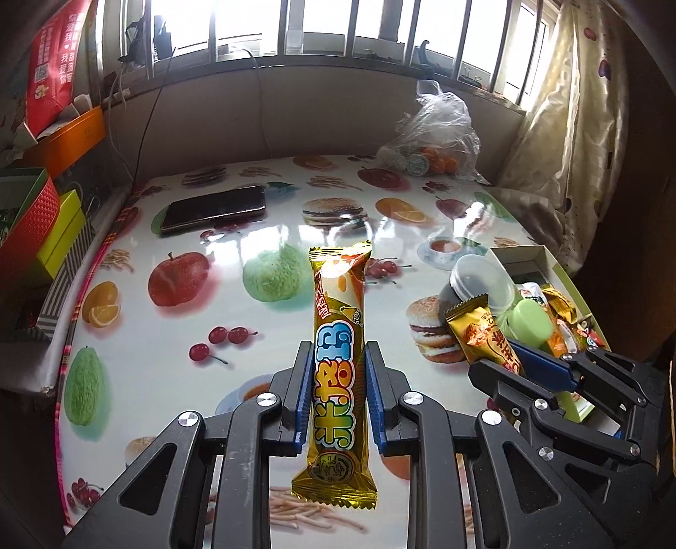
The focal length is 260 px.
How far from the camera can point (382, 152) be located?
0.46m

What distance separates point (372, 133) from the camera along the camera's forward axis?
517 mm

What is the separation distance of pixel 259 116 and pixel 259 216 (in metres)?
0.27

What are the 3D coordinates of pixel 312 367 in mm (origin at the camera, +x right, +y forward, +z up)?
(-10, 107, -36)

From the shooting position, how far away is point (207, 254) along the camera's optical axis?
0.29 metres

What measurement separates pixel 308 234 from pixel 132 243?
26.6cm

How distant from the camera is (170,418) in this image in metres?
0.17

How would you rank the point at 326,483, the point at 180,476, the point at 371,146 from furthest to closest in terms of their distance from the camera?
1. the point at 371,146
2. the point at 326,483
3. the point at 180,476

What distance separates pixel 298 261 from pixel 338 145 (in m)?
0.36

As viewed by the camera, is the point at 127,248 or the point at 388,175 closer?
the point at 127,248

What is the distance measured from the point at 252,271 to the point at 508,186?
30.35 inches

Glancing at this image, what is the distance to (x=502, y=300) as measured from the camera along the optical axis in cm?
20.5

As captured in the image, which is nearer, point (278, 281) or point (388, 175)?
point (278, 281)

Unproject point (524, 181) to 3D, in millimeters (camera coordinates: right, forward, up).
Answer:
(591, 612, 321)

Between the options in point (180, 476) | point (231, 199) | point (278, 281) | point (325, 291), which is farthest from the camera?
point (231, 199)

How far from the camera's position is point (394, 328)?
24.8 centimetres

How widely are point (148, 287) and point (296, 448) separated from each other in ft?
0.92

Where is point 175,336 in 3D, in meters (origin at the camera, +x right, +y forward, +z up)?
(-0.157, 0.218, -0.052)

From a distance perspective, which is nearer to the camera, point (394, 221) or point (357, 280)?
point (357, 280)

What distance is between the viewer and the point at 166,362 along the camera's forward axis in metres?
0.20

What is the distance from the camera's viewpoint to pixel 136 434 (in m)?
0.15

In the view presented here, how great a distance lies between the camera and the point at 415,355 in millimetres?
231

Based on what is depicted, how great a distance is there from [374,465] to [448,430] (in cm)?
14.3
